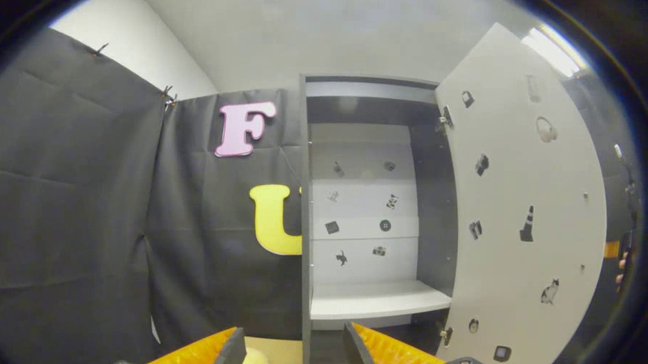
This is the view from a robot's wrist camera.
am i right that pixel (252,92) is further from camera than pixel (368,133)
Yes.
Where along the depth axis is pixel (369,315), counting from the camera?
40.0 centimeters, roughly.
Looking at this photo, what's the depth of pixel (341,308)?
Depth: 43.8 centimeters.
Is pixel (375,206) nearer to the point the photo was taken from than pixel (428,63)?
Yes.
